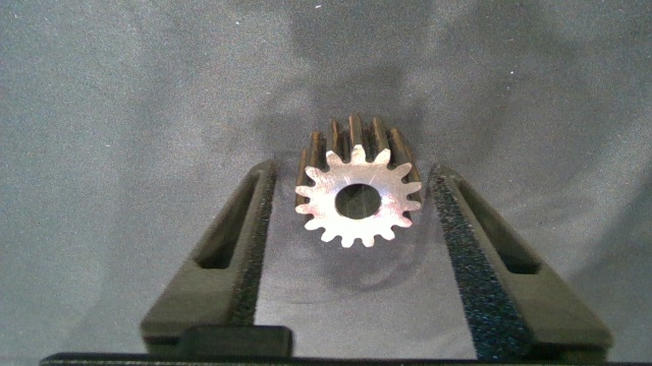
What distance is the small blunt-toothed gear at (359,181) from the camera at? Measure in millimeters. 102
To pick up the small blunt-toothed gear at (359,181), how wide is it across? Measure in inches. 1.5
